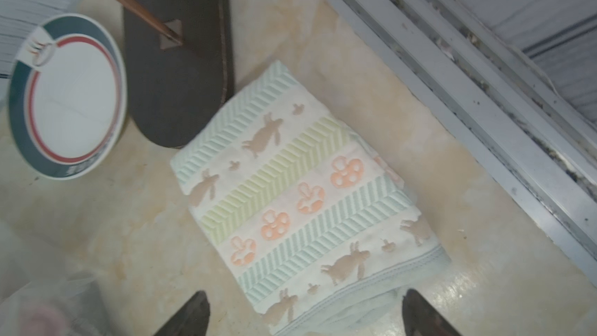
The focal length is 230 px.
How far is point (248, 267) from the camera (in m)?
0.208
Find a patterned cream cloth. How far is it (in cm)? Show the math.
Position in the image: (307, 215)
Edges: (230, 100), (378, 317)
Size in pixels = sqrt((378 - 230)^2 + (317 - 100)^2) = 263 px
Actual size ≈ 22.3 cm
Distance = focal length * actual size / size in pixels = 230 * 22.3 / 263 = 19.5 cm
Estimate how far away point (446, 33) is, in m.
0.209
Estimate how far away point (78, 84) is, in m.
0.269
